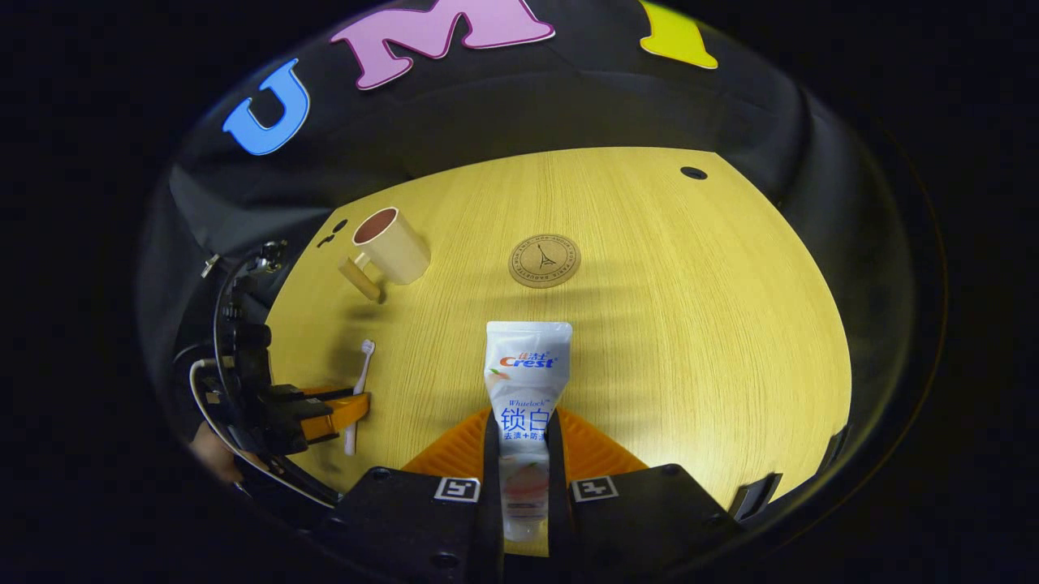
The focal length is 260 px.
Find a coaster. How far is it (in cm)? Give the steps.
Location: (545, 259)
Edges: (509, 261), (579, 261)
Size in the image = 579 − 509 = 70 px
Physical size ≈ 9.0 cm
Depth = focal length × physical size / size in the image = 260 × 9.0 / 70 = 33.4 cm
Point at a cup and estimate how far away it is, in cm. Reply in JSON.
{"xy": [391, 246], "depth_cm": 29.8}
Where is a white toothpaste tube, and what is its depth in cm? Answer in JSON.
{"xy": [526, 381], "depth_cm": 13.1}
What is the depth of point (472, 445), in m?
0.10
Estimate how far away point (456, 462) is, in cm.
8.4
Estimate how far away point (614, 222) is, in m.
0.34
